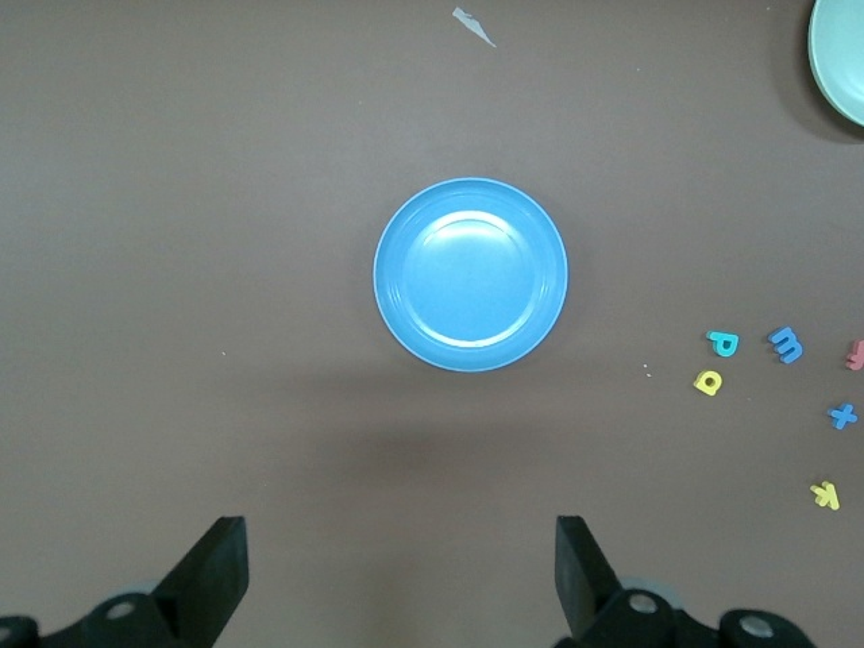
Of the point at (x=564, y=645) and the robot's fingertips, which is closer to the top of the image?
The robot's fingertips are closer to the top edge than the point at (x=564, y=645).
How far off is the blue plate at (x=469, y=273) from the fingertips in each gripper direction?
My fingers reach the blue plate at (x=469, y=273) once I move 4.4 cm to the right, 8.7 cm up and 39.6 cm forward.
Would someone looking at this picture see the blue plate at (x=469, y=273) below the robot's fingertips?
No.
